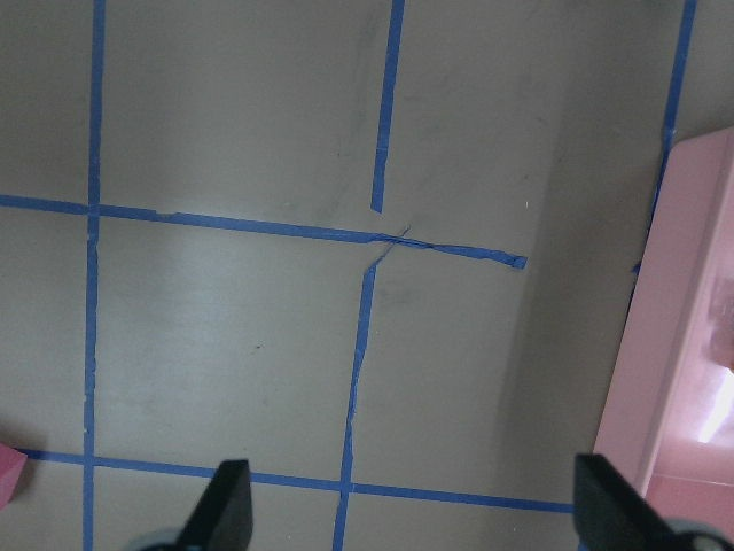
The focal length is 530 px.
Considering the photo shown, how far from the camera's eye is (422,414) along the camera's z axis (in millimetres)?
494

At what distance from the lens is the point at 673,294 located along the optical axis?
15.95 inches

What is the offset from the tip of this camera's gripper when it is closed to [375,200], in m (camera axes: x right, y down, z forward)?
(-0.006, -0.124, 0.299)

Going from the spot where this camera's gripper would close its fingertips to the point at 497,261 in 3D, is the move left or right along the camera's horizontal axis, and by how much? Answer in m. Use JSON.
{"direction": "right", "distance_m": 0.101}

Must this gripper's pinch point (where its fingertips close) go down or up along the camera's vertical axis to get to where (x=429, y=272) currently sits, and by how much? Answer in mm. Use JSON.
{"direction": "up", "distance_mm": 62}

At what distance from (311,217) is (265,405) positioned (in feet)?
0.59

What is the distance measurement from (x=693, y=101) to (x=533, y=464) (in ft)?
1.14

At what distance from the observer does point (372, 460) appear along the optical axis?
0.50 meters

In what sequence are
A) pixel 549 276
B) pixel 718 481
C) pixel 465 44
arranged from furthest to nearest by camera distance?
pixel 718 481 → pixel 549 276 → pixel 465 44

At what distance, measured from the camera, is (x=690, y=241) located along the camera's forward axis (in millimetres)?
393

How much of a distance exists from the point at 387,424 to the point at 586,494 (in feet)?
1.21

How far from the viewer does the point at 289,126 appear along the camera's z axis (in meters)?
0.45

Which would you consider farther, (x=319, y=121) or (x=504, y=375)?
(x=504, y=375)

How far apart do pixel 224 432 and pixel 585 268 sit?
36.1cm

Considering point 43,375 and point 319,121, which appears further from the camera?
point 43,375

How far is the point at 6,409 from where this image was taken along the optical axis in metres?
0.49

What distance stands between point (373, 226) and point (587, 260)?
7.50 inches

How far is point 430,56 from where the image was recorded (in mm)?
438

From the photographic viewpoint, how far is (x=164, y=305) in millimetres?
476

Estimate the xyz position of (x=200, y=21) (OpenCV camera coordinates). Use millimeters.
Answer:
(-137, -209, 434)

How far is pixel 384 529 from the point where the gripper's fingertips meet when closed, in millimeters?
400

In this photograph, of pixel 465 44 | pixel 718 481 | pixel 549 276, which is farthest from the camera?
pixel 718 481

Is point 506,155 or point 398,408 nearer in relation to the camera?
point 506,155

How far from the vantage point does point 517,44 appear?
43.6 cm

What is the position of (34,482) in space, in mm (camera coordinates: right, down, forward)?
(-320, 197, 508)

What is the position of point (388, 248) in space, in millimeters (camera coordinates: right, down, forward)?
(17, -25, 466)

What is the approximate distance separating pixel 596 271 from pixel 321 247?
0.24 m
